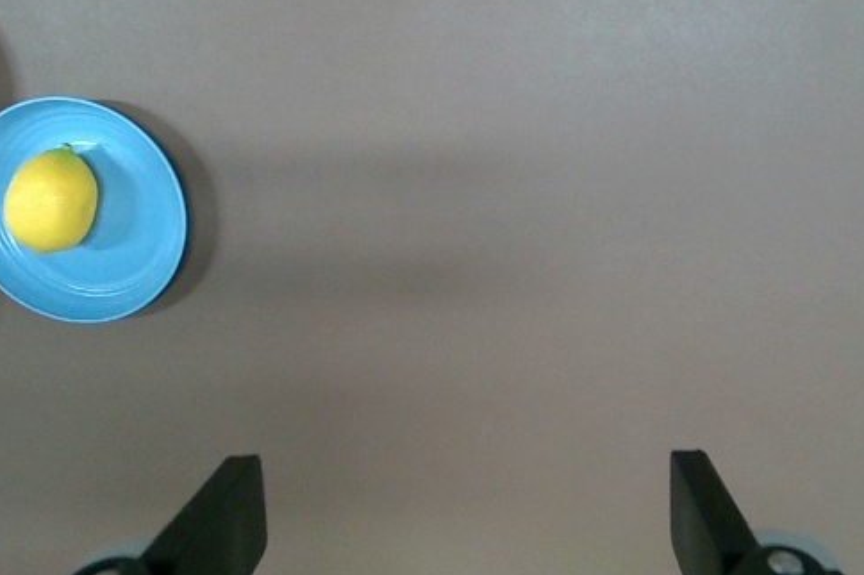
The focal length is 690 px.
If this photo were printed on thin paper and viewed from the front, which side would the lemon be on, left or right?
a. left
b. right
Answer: a
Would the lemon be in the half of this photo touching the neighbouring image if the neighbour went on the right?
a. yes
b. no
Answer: b
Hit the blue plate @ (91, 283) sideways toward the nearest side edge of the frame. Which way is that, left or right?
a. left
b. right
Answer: a
